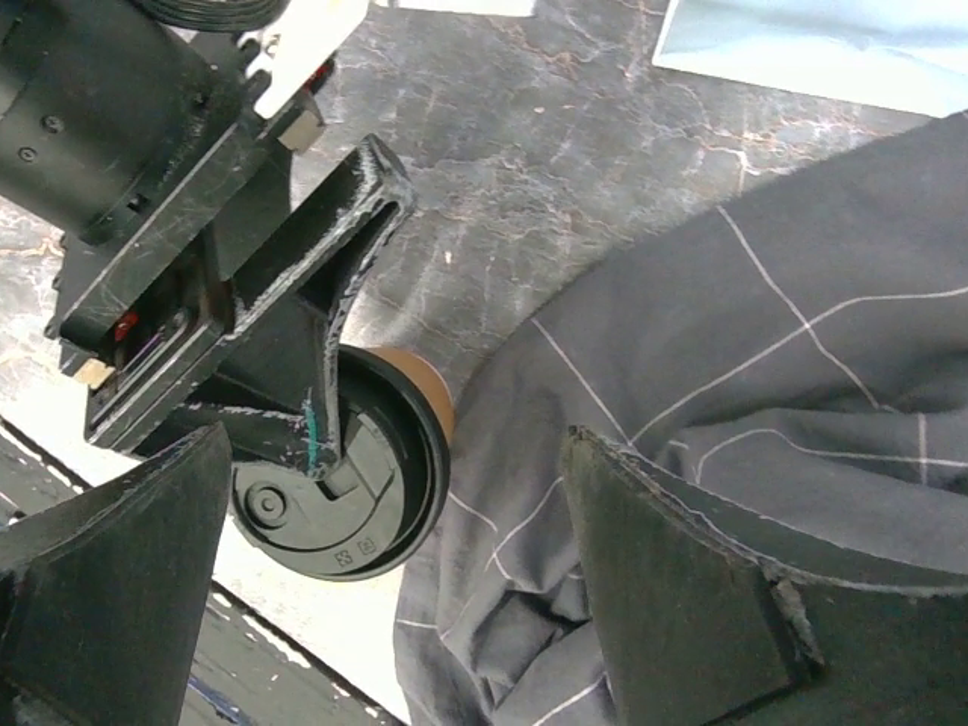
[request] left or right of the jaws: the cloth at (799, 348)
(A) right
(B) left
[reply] (A)
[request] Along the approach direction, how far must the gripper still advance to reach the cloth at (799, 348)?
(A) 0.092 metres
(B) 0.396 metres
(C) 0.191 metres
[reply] (A)
